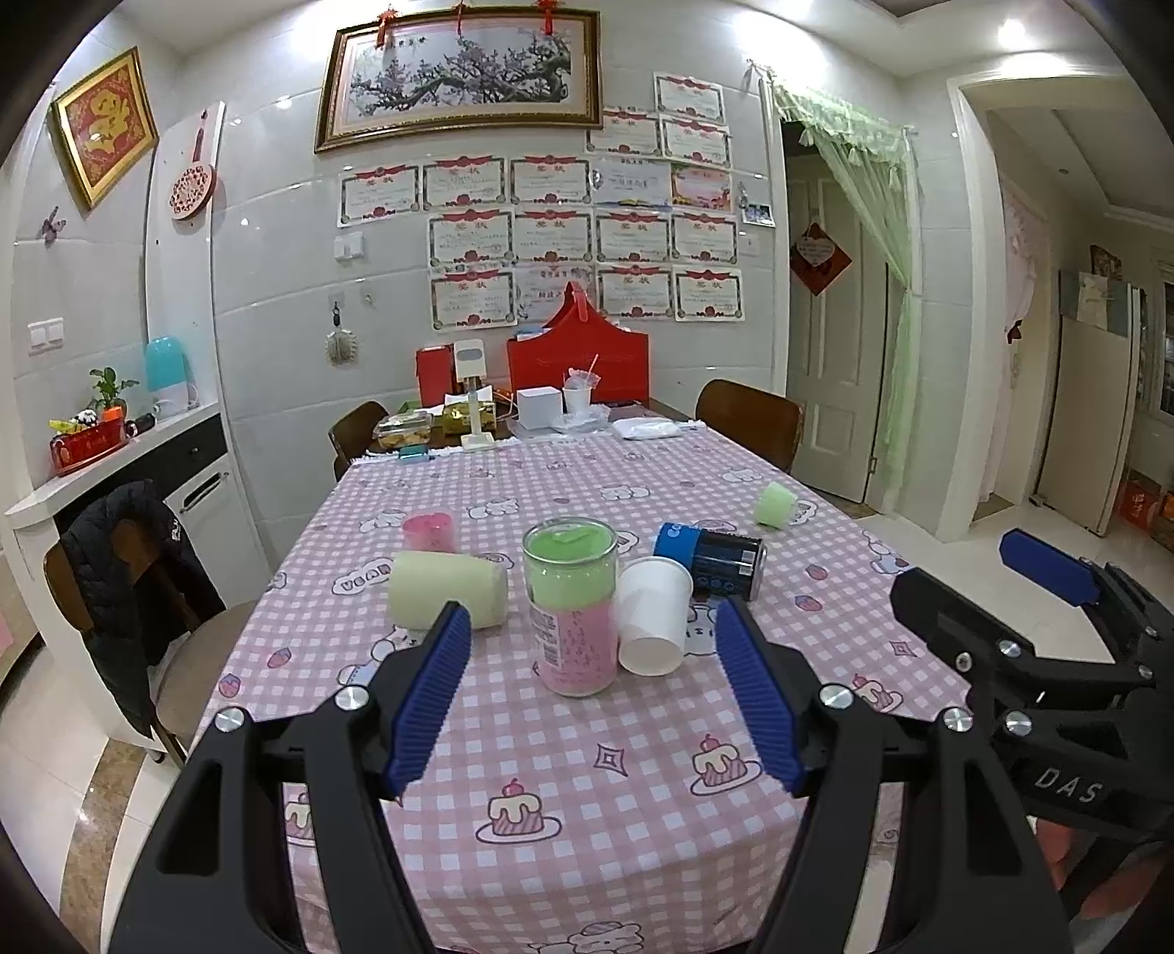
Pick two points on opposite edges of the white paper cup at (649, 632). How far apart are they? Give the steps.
Physical span ≈ 10.7 cm
Endpoints: (645, 677), (657, 556)
Span in the image = sqrt((657 - 645)^2 + (677 - 556)^2) = 122 px
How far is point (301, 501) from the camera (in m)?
1.410
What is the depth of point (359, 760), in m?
0.062
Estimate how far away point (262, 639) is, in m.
0.375
